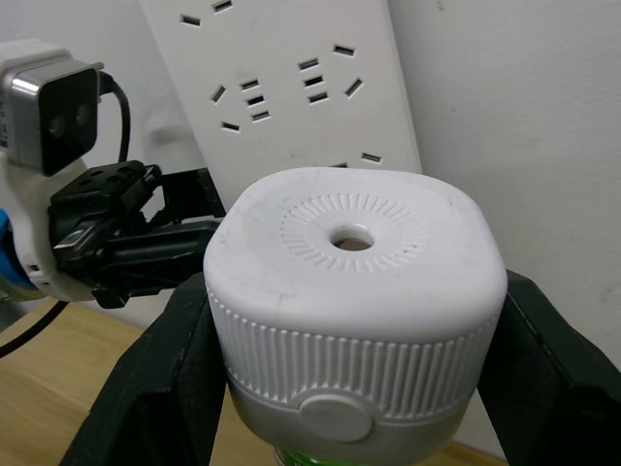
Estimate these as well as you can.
Is it the case that the point at 215,348 lies farther from the camera than the point at 178,254? Reply YES or NO.
NO.
From the camera's point of view, is the point at 134,227 or the point at 342,24 farther away?
It would be the point at 134,227.
At what distance from the camera does the point at 421,277 appear? (in m)
0.065 m from the camera.
Roughly how far is the point at 153,250 from the point at 215,348 in the actual scene? (in m)
About 0.084 m, straight-line.
Using depth, how far is the point at 178,254 from the point at 402,152? (in m)
Just about 0.094 m.
Tell me the distance from the viewpoint to the point at 402,152. (in m)
Estimated at 0.146 m.
What distance is there between the point at 134,227 and the point at 342,24? (in m)
Estimated: 0.119 m.
